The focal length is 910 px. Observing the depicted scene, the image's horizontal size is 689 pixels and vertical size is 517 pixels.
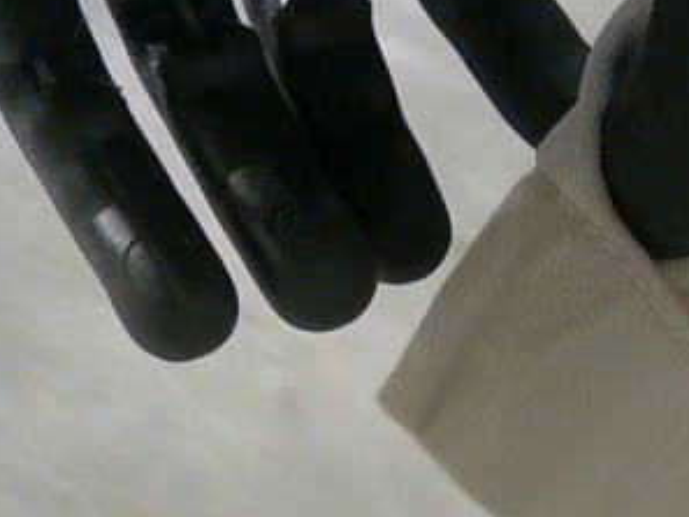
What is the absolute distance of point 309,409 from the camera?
2.122 feet

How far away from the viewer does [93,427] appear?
71.6 centimetres

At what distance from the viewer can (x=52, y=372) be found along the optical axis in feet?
2.485

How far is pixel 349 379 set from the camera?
2.119 feet

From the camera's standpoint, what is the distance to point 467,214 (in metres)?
0.671

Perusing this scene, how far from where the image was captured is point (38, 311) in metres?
0.793

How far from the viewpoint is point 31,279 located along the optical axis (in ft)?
2.664

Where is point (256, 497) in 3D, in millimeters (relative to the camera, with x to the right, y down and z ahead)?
(-61, 169, 634)

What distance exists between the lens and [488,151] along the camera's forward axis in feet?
2.258

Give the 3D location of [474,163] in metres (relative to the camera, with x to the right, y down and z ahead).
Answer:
(0.099, -0.070, 0.689)

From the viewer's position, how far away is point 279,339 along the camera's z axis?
684mm

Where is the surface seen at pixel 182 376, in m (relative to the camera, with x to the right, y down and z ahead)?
(-0.124, 0.092, 0.706)
